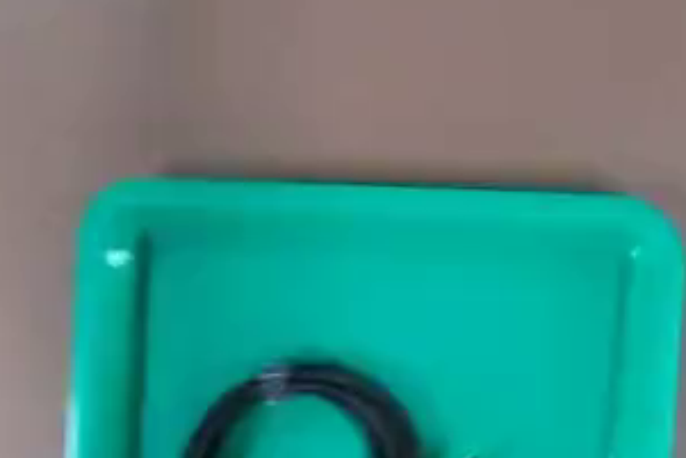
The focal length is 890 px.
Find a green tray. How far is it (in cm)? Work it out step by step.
Pixel: (516, 315)
Edges: (68, 412), (671, 447)
Span in pixels = sqrt((671 - 68)**2 + (447 - 412)**2) = 604 px
True span ~ 33.6 cm
Depth = focal length * true span / span in pixels = 890 * 33.6 / 604 = 49.5 cm
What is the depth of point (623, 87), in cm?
47.0
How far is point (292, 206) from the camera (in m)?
0.492
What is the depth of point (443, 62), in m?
0.490
